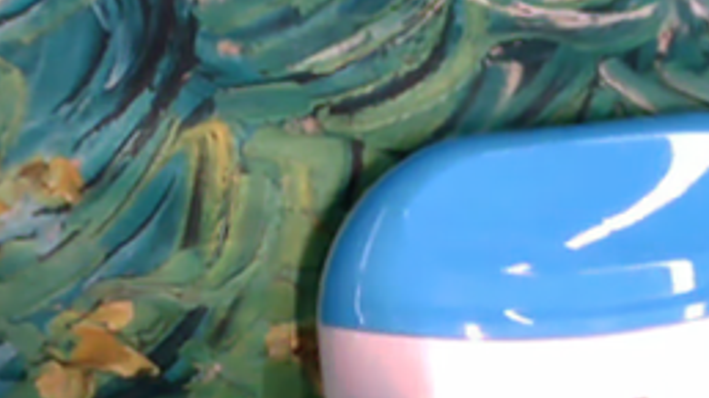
how far the surface at (553,344) from the surface at (78,366)
[inches] Digits only. Answer: 4.6
The surface at (289,91) is how far from the camera? [inches] Digits only. Answer: 12.6
Depth reading at the surface at (17,212)? [inches] Digits only. Answer: 11.7
Find the distance between the surface at (553,344) and the camera. [inches] Digits only. Answer: 12.3
Give the 3D distance separating the surface at (465,1) and the surface at (289,91). [inches] Digits only. Answer: 2.2
Find the distance between the surface at (78,366) and the camera. [inches] Digits only. Answer: 11.9
Can you tell how far the surface at (465,1) is from the camera? [inches] Digits only. Answer: 13.3
